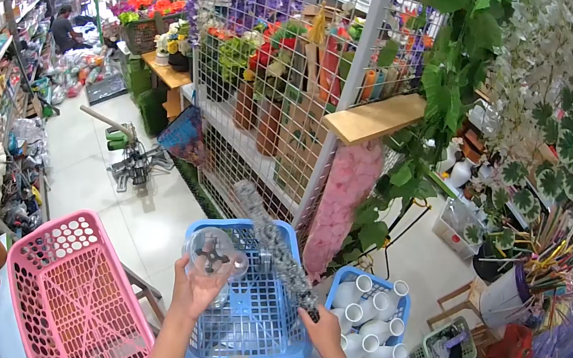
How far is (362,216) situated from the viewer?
0.928 metres

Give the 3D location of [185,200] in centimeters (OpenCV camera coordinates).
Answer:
(-69.3, 14.8, 177.4)

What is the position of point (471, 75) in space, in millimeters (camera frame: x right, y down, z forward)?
(536, -291, 599)

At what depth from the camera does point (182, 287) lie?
1.353 ft

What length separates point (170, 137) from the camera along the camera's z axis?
4.298ft

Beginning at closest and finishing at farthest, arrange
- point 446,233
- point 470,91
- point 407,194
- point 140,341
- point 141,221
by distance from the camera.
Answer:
point 140,341 → point 470,91 → point 407,194 → point 141,221 → point 446,233

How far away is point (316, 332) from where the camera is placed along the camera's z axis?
486 mm

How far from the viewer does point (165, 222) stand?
63.59 inches

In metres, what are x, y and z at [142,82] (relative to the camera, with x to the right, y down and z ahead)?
(-1.282, -0.917, 2.140)

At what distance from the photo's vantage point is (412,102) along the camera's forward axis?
68.3cm

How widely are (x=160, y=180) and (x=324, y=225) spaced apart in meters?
1.403

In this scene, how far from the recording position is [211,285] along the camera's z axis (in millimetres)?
460

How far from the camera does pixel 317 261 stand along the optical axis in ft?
3.016

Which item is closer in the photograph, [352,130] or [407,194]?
[352,130]

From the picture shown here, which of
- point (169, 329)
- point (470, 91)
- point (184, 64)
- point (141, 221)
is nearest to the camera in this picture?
point (169, 329)

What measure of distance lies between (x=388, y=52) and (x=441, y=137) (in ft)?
1.008

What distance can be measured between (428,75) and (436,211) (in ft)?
6.087

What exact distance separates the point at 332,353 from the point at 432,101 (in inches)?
22.83

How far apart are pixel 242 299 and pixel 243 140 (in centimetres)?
63.2

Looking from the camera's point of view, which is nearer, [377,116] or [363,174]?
[377,116]

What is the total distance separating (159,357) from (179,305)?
10.3 cm

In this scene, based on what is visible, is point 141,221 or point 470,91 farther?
point 141,221

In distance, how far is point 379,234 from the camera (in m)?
0.998
